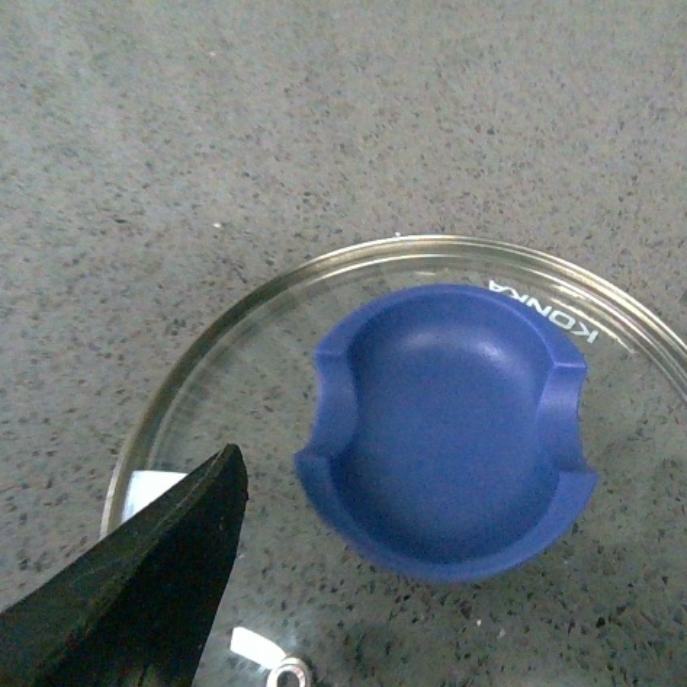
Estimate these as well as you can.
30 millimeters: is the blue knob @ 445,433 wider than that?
yes
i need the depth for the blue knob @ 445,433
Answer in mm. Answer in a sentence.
I'd estimate 113 millimeters.
